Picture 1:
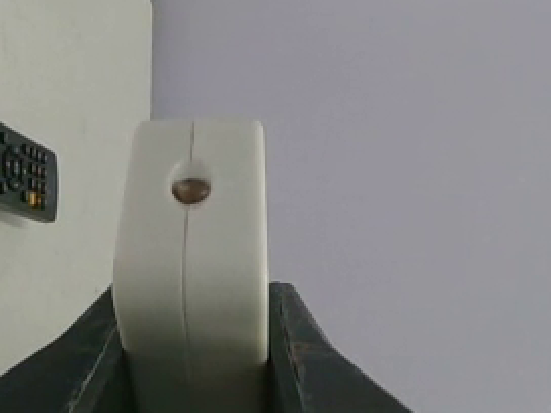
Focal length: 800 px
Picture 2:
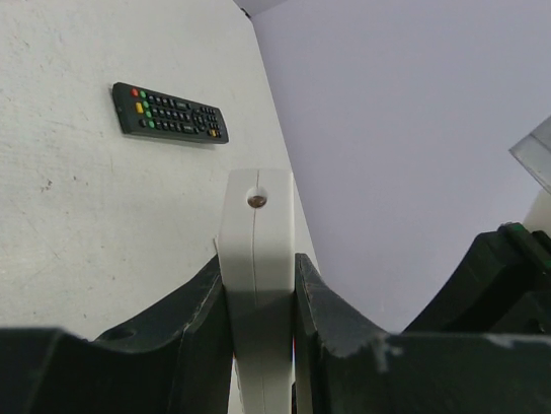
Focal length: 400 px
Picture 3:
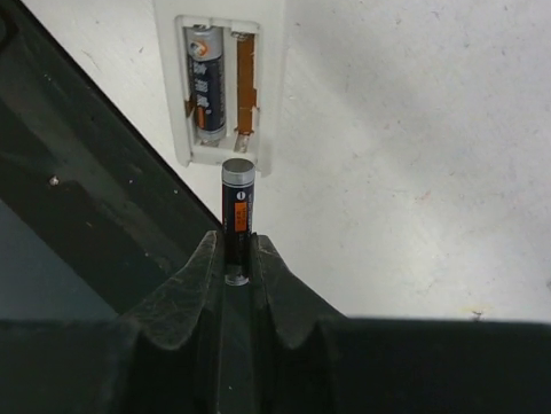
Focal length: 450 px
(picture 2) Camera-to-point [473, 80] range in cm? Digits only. 76.6
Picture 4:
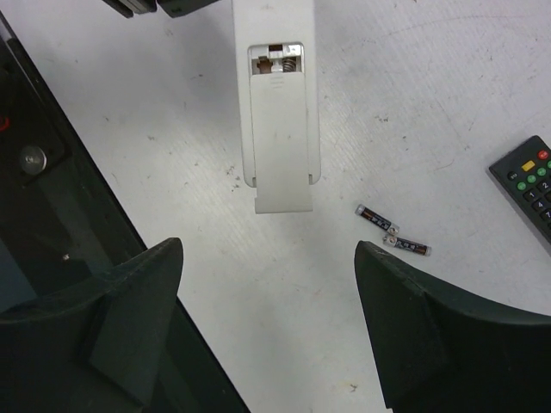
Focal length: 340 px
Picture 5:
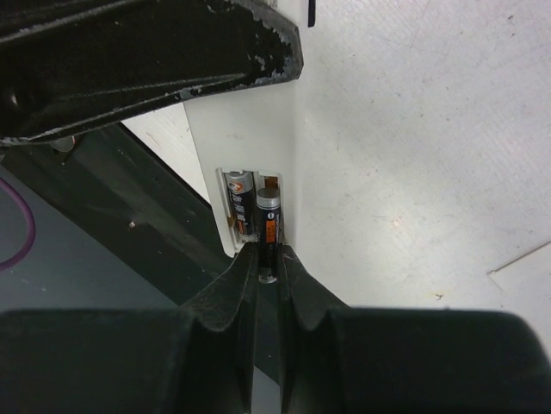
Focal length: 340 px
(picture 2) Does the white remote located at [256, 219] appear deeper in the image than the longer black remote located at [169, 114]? nope
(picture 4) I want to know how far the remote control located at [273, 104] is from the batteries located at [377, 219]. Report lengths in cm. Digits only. 20.1
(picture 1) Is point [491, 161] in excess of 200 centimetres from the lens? nope
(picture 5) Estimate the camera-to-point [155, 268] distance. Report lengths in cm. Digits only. 38.6
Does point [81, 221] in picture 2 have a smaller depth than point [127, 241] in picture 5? yep
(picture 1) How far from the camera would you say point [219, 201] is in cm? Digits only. 10.7
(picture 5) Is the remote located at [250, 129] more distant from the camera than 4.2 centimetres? yep
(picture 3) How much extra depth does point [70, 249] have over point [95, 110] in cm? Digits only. 6.0
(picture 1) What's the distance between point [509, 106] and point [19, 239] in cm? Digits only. 61.0
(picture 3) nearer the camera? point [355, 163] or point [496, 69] point [496, 69]
